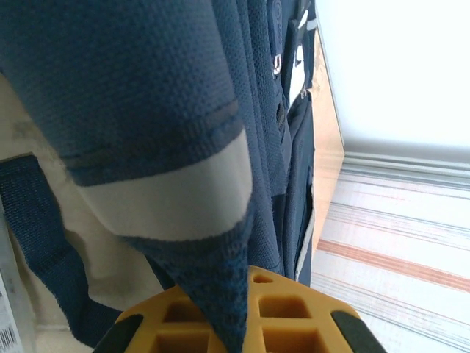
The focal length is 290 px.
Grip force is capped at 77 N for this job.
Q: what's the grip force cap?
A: The grip force cap is 77 N.
Q: What is the remaining forward travel for the fingers to reach the dark strap near (37,227) (metres)?
A: roughly 0.061 meters
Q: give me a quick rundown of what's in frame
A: A navy fabric bag with straps and zips fills much of the view, and a wide padded strap with a pale grey band runs down to the yellow-orange gripper at the bottom edge. A narrower navy strap hangs at the left over a beige surface, near part of a barcode. On the right there's a wood-coloured edge, a plain white area and a striped pale surface with an orange-brown band.
Q: Test item: indicate whether the dark strap near (37,227) is located left or right of the gripper.
A: left
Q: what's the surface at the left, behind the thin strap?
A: a plain beige surface
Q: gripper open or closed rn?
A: It looks closed or nearly closed, with the yellow-orange jaws together around the end of the navy fabric.
